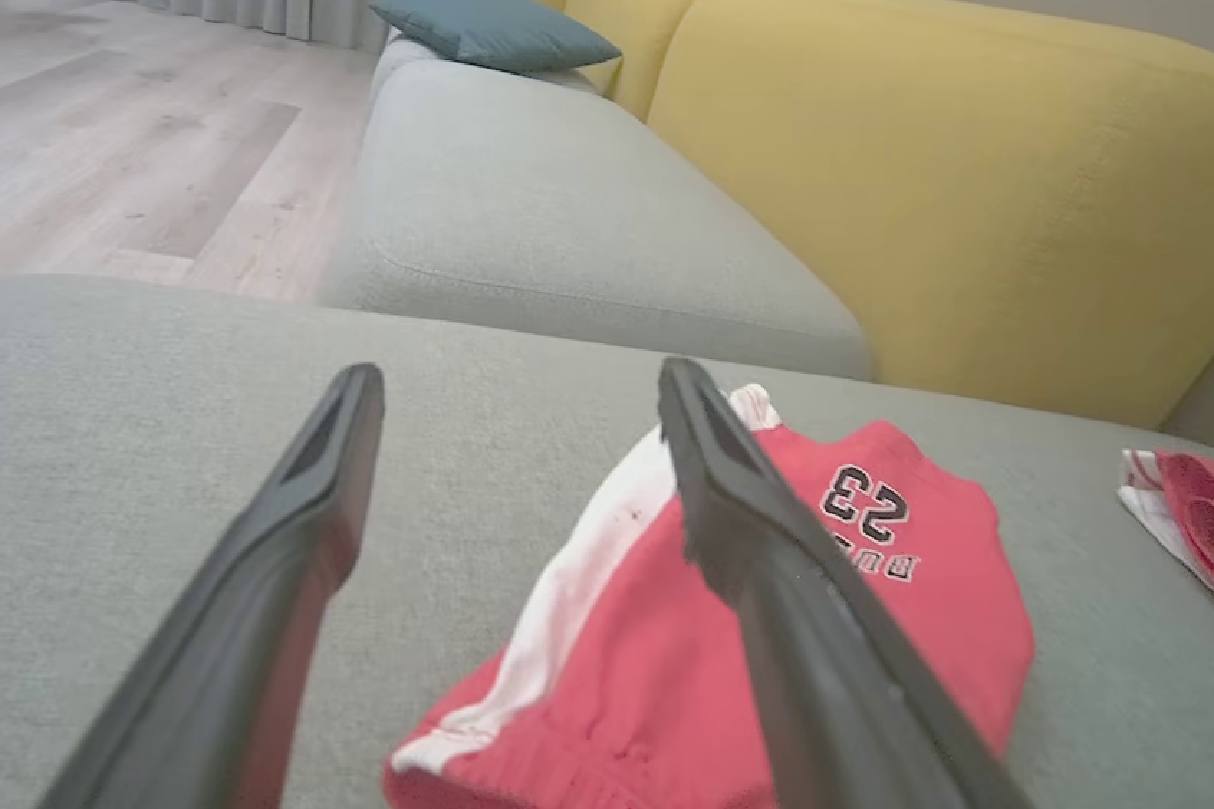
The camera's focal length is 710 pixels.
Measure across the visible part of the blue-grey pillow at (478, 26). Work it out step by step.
Actual size ≈ 64.2 cm
Edges: (371, 5), (617, 54)
Size in pixels = √((617 − 371)² + (54 − 5)²) = 251 px
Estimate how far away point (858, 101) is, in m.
0.889
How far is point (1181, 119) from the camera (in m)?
0.577
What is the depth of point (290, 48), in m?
3.176
